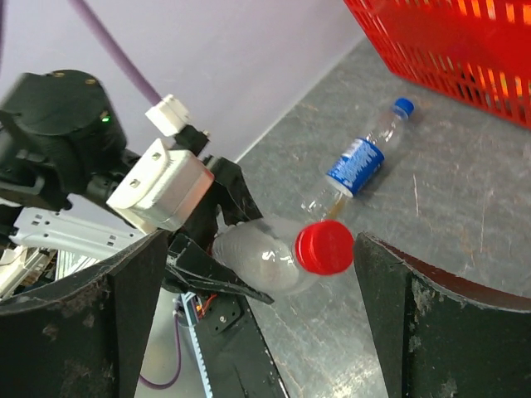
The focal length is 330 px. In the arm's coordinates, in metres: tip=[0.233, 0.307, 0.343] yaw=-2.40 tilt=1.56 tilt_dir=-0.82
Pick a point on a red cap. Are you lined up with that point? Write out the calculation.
Red cap: pixel (325, 244)
Where the gripper would land if it went straight down: (311, 277)
Error right in the picture ~ 0.014 m
Error up in the picture ~ 0.014 m
Picture right, in the arm's axes = (cos(yaw), sin(yaw)) = (cos(-2.40), sin(-2.40)) = (-0.737, -0.675)
Picture up, in the arm's axes = (-sin(yaw), cos(yaw)) = (0.675, -0.737)
Move = error right * picture right + error up * picture up = 0.014 * (-0.737, -0.675) + 0.014 * (0.675, -0.737) = (-0.001, -0.020) m
New position = tip + move = (0.233, 0.307) + (-0.001, -0.020) = (0.232, 0.287) m
Length of the move = sqrt((-0.001)**2 + (-0.020)**2) = 0.02002 m
Lined up (within 0.02 m)? 0.02002 >= 0.02, so no
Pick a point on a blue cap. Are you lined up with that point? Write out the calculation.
Blue cap: pixel (402, 107)
Where the gripper would land if it went straight down: (311, 277)
Error right in the picture ~ 0.085 m
Error up in the picture ~ 0.341 m
Picture right, in the arm's axes = (cos(yaw), sin(yaw)) = (cos(-2.40), sin(-2.40)) = (-0.737, -0.675)
Picture up, in the arm's axes = (-sin(yaw), cos(yaw)) = (0.675, -0.737)
Move = error right * picture right + error up * picture up = 0.085 * (-0.737, -0.675) + 0.341 * (0.675, -0.737) = (0.168, -0.309) m
New position = tip + move = (0.233, 0.307) + (0.168, -0.309) = (0.401, -0.002) m
Length of the move = sqrt(0.168**2 + (-0.309)**2) = 0.352 m
Lined up (within 0.02 m)? 0.352 >= 0.02, so no
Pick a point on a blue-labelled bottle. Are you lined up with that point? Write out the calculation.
Blue-labelled bottle: pixel (362, 159)
Where the gripper would land if it went straight down: (311, 277)
Error right in the picture ~ 0.006 m
Error up in the picture ~ 0.266 m
Picture right, in the arm's axes = (cos(yaw), sin(yaw)) = (cos(-2.40), sin(-2.40)) = (-0.737, -0.675)
Picture up, in the arm's axes = (-sin(yaw), cos(yaw)) = (0.675, -0.737)
Move = error right * picture right + error up * picture up = 0.006 * (-0.737, -0.675) + 0.266 * (0.675, -0.737) = (0.175, -0.200) m
New position = tip + move = (0.233, 0.307) + (0.175, -0.200) = (0.408, 0.107) m
Length of the move = sqrt(0.175**2 + (-0.200)**2) = 0.266 m
Lined up (within 0.02 m)? 0.266 >= 0.02, so no
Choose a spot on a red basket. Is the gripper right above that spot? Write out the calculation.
Red basket: pixel (465, 49)
Where the gripper would land if it went straight down: (311, 277)
Error right in the picture ~ 0.166 m
Error up in the picture ~ 0.280 m
Picture right, in the arm's axes = (cos(yaw), sin(yaw)) = (cos(-2.40), sin(-2.40)) = (-0.737, -0.675)
Picture up, in the arm's axes = (-sin(yaw), cos(yaw)) = (0.675, -0.737)
Move = error right * picture right + error up * picture up = 0.166 * (-0.737, -0.675) + 0.280 * (0.675, -0.737) = (0.067, -0.318) m
New position = tip + move = (0.233, 0.307) + (0.067, -0.318) = (0.300, -0.011) m
Length of the move = sqrt(0.067**2 + (-0.318)**2) = 0.325 m
Lined up (within 0.02 m)? 0.325 >= 0.02, so no
